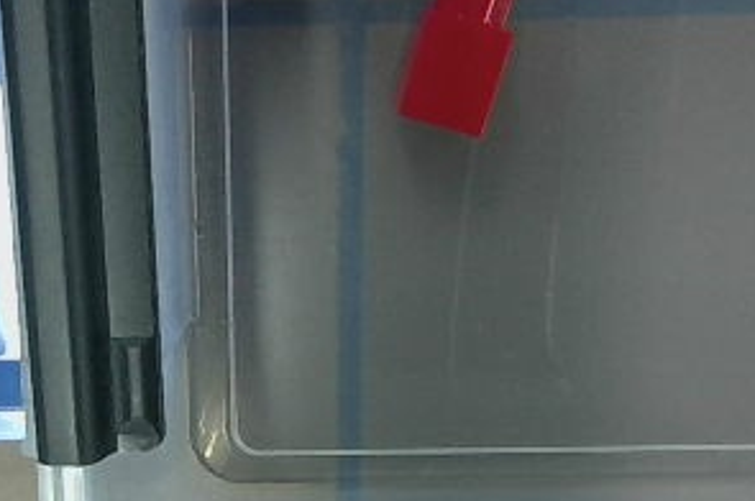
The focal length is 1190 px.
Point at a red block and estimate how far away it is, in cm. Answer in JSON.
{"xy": [464, 49], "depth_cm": 39.9}
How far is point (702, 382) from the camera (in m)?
0.47
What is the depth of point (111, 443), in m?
0.30
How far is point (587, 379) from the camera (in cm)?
46.8
